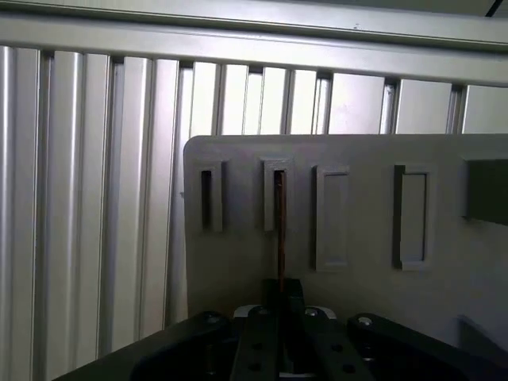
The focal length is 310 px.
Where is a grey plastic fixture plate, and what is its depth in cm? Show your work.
Location: (382, 242)
Opposite edges: (346, 136), (346, 317)
Size in the image = 317 - 136 = 181 px
Physical size: about 10.4 cm
Depth = focal length * physical size / size in the image = 310 * 10.4 / 181 = 17.8 cm
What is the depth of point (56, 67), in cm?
17.6
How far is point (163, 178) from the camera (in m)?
0.182
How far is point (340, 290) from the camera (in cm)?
17.9
